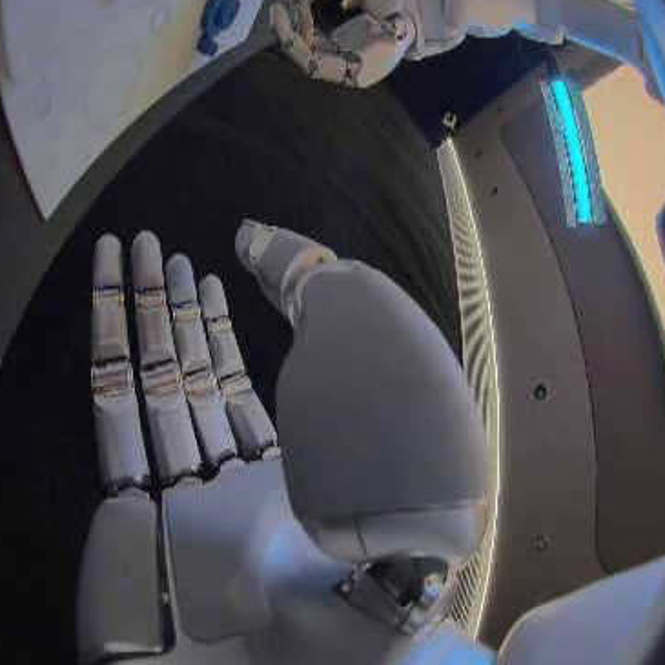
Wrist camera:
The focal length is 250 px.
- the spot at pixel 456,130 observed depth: 2.71 m
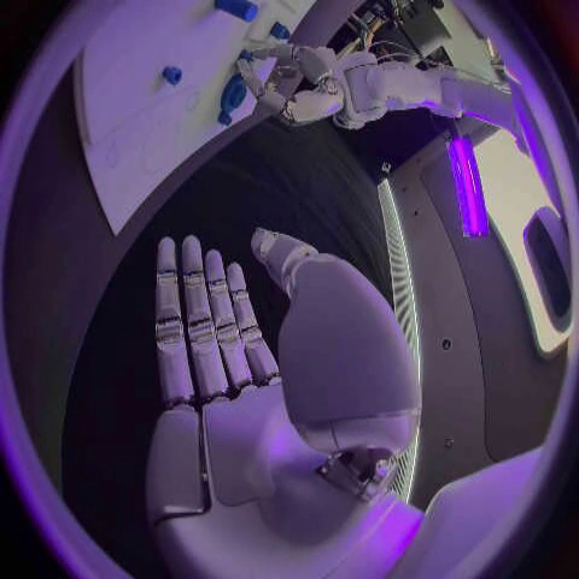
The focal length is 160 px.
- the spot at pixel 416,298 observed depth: 1.51 m
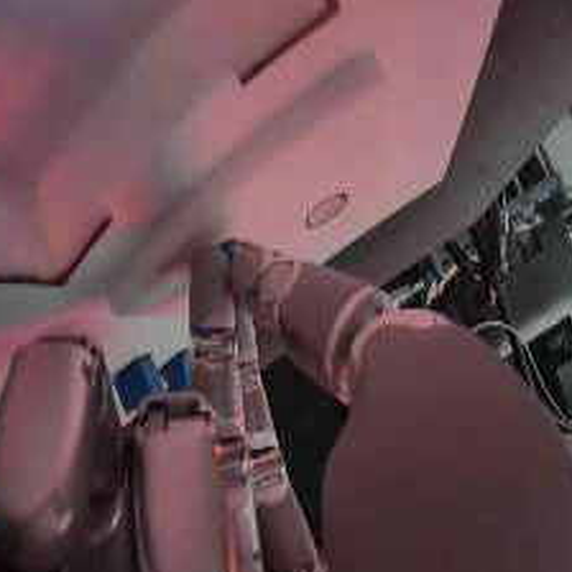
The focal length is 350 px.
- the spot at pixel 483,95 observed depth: 0.16 m
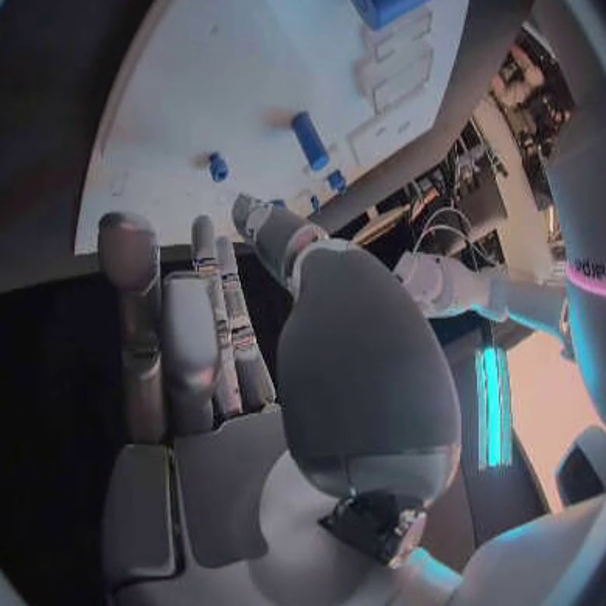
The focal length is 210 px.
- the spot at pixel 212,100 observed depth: 0.10 m
